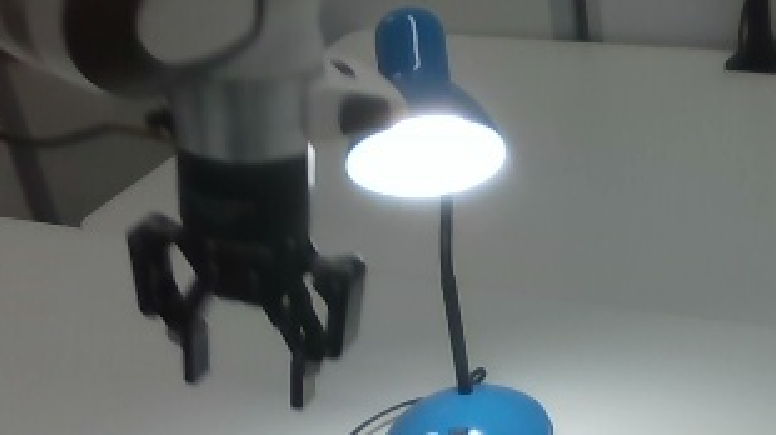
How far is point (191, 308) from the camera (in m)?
0.905
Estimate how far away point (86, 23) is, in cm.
68.9
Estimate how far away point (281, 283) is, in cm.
88.4
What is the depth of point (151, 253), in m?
0.899
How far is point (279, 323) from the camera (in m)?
0.892
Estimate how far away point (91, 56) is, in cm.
69.9
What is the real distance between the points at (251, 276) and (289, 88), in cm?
12.4
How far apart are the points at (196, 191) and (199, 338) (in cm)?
12.7
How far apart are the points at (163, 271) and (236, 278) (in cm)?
5.5
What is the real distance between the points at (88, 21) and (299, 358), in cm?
27.2
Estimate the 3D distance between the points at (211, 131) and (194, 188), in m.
0.045
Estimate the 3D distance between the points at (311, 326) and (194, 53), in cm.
23.0
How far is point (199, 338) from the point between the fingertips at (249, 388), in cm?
4.4
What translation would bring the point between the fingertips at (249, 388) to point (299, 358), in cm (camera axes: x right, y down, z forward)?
3.8, -1.8, -4.0
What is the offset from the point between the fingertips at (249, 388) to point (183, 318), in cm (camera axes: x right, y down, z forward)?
-3.4, -4.3, -3.0
